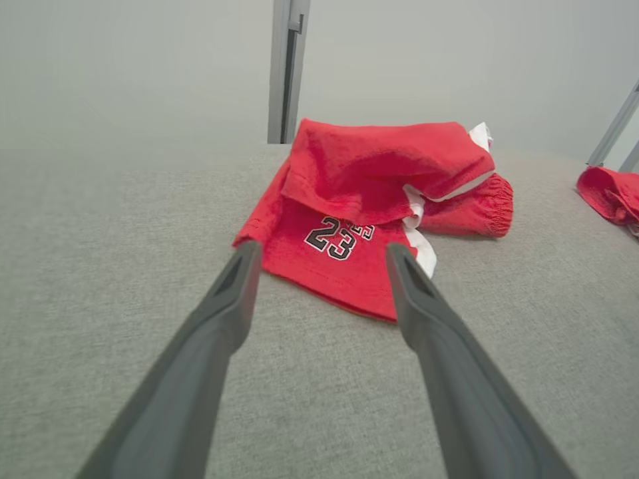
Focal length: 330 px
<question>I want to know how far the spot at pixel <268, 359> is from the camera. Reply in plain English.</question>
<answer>From the lens, the spot at pixel <268, 359> is about 0.191 metres away.</answer>
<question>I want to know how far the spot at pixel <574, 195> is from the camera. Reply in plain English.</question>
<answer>From the lens, the spot at pixel <574, 195> is about 0.423 metres away.</answer>
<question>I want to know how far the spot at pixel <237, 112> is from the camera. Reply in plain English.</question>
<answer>From the lens, the spot at pixel <237, 112> is about 0.683 metres away.</answer>
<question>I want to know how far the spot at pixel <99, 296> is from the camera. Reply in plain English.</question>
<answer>From the lens, the spot at pixel <99, 296> is about 0.209 metres away.</answer>
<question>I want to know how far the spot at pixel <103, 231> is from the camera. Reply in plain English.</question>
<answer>From the lens, the spot at pixel <103, 231> is about 0.255 metres away.</answer>
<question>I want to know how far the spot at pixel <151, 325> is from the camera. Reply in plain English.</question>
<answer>From the lens, the spot at pixel <151, 325> is about 0.198 metres away.</answer>
